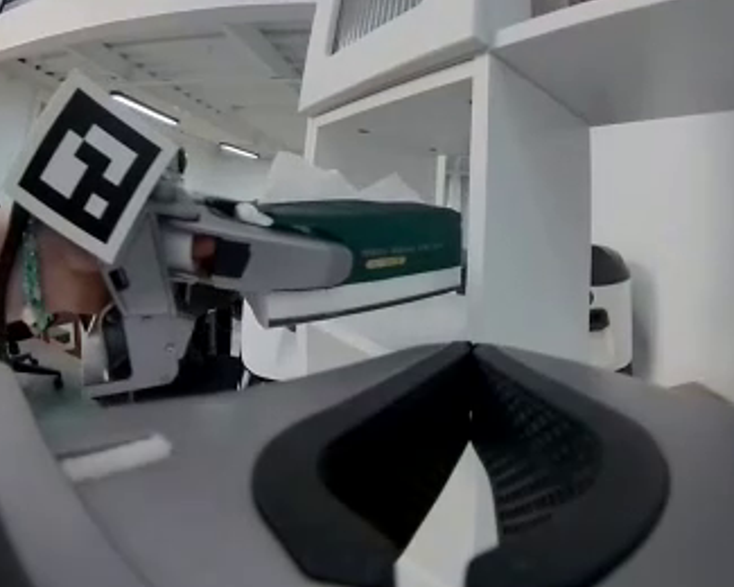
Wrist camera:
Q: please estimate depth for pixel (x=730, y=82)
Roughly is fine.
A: 14 centimeters
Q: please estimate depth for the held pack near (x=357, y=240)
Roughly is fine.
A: 22 centimeters
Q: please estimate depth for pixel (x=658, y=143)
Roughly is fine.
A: 75 centimeters
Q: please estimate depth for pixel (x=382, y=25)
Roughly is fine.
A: 26 centimeters
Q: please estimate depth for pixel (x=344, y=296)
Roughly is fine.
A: 23 centimeters
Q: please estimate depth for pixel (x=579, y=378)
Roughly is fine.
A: 8 centimeters
